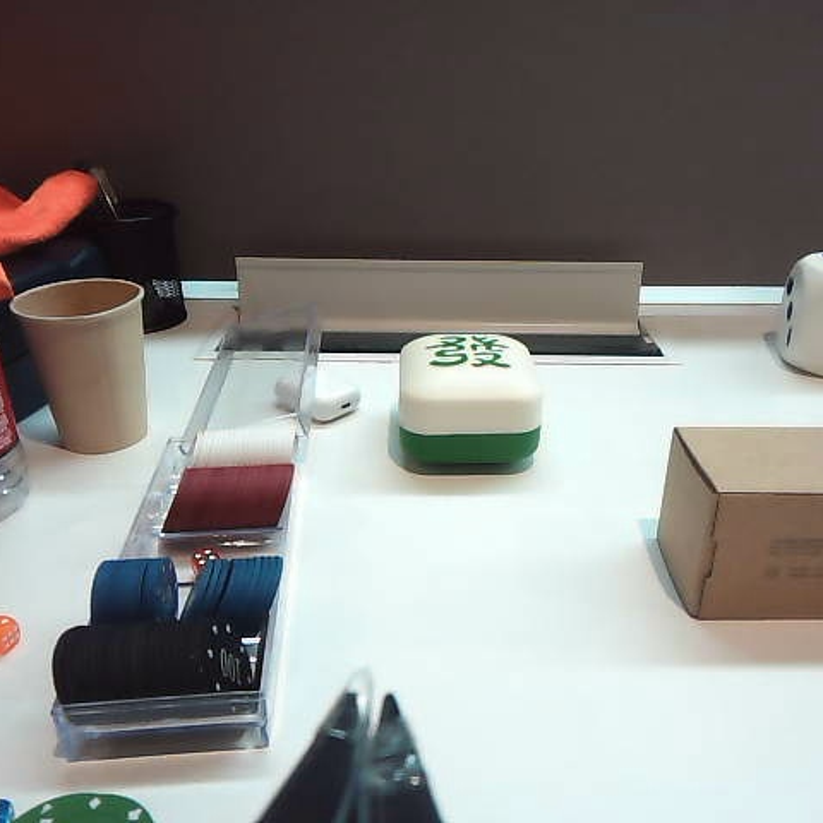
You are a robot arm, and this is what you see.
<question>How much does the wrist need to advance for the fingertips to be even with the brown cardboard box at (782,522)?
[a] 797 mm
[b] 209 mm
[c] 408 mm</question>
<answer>[b] 209 mm</answer>
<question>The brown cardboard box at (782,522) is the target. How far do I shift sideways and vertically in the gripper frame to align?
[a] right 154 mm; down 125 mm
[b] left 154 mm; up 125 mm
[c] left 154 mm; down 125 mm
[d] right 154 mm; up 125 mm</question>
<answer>[a] right 154 mm; down 125 mm</answer>
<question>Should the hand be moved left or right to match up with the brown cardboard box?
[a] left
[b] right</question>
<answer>[b] right</answer>
